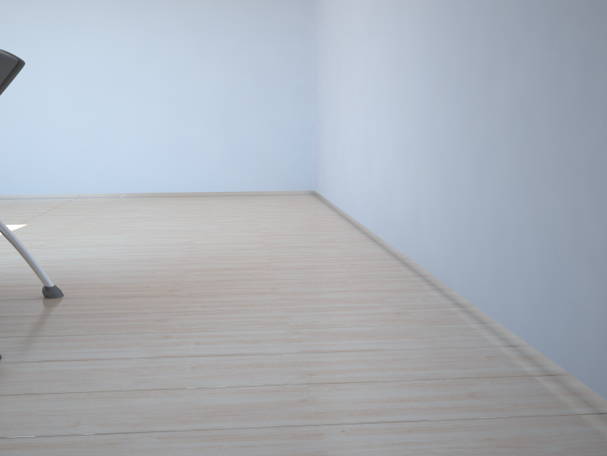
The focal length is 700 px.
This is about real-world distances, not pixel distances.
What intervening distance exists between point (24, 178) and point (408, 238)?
15.1ft

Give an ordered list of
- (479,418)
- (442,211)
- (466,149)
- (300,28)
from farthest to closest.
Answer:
(300,28)
(442,211)
(466,149)
(479,418)

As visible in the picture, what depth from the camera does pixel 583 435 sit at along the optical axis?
1.50 metres

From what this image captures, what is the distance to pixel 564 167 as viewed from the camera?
1754 mm

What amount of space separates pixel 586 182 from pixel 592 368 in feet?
1.42

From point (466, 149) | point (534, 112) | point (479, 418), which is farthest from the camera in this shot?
point (466, 149)

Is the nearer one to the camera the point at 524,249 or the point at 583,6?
the point at 583,6

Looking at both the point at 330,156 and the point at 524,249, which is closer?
the point at 524,249

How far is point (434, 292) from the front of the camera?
2797 mm

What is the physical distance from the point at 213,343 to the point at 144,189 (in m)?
4.83

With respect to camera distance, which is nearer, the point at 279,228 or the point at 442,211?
the point at 442,211

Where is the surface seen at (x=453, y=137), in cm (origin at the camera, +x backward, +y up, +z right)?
(-261, 34, 56)

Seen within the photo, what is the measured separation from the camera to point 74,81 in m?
6.52

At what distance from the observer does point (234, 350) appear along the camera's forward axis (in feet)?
6.78

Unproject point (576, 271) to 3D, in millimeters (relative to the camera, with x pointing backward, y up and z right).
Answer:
(-1709, -105, 663)

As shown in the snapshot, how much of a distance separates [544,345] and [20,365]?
1.44 m

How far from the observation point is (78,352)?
6.71 ft

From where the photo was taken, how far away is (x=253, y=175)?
6.82 m

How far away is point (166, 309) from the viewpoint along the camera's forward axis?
2534 millimetres

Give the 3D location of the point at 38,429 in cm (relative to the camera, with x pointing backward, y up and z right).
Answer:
(-152, -44, -58)

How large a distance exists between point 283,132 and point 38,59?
241 cm

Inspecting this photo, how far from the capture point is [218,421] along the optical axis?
157 centimetres

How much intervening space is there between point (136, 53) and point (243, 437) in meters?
5.67
